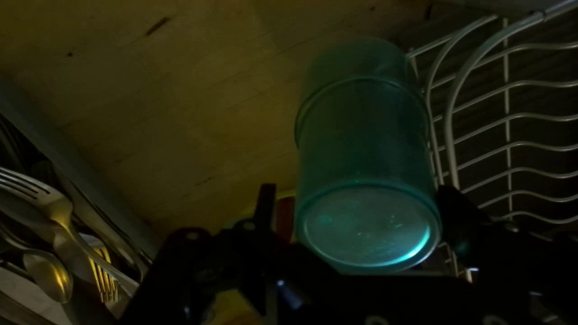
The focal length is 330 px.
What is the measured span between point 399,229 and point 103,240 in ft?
0.866

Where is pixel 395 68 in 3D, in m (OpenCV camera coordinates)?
(0.063, -0.057, 0.198)

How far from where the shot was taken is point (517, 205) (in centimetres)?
34.3

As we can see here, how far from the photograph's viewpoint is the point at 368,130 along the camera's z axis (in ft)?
0.523

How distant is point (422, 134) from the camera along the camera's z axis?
17.8cm

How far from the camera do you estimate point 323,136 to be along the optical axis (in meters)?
0.169

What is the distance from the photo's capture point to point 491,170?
318 mm

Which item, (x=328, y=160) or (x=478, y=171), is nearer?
(x=328, y=160)

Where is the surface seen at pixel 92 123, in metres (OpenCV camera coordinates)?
(-0.162, -0.033, 0.271)

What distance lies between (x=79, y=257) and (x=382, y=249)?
0.290 m

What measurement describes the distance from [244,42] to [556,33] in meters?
0.244

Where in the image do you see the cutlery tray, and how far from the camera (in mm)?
(86,180), 252 mm

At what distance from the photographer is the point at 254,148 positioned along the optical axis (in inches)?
12.18

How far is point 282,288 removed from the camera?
0.314ft

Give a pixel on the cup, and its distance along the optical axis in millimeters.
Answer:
(366, 135), 157 millimeters

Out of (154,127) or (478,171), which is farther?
(478,171)

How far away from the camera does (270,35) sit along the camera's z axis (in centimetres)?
26.2

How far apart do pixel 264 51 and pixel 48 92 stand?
0.168 m

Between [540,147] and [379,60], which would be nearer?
[379,60]
